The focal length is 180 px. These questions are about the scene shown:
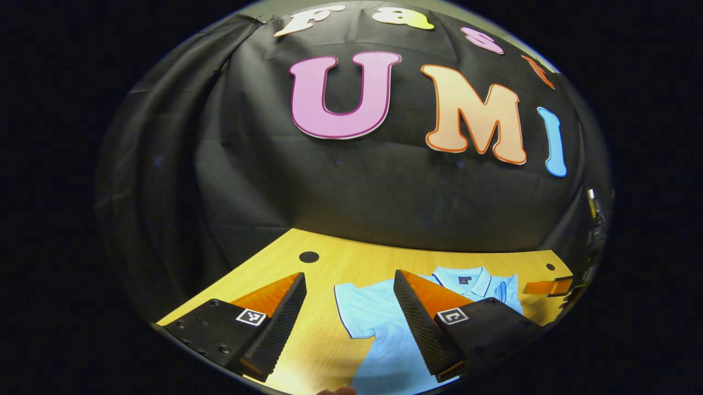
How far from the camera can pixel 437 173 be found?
0.381 m

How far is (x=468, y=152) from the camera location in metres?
0.342

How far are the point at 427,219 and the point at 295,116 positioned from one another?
1.533ft

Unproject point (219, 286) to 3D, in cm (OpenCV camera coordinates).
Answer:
(-27.9, 20.8, 24.9)

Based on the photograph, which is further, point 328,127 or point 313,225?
point 313,225

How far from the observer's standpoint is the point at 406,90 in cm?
33.3

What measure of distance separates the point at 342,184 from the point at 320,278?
10.39 inches

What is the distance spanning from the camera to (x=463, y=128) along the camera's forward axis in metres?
0.326

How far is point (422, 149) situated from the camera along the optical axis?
1.215ft

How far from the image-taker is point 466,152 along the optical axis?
0.343 m

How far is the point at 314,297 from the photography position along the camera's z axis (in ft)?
0.931

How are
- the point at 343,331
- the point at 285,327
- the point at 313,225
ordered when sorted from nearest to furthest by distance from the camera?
the point at 285,327 < the point at 343,331 < the point at 313,225

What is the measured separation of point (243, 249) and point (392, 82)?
773mm

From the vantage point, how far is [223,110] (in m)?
0.427

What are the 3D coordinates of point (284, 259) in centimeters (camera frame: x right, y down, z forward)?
(-16.4, 16.5, 38.6)

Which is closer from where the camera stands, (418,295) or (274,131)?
(418,295)

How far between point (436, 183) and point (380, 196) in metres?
0.145

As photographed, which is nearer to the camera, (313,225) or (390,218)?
(390,218)

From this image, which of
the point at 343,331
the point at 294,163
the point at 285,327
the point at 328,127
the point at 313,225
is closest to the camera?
the point at 285,327

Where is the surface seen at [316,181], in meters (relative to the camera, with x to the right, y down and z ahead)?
(-0.094, -0.058, 0.455)

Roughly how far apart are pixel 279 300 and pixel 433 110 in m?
0.468

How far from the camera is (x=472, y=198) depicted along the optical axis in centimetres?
37.7

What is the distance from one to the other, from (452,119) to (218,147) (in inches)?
28.61
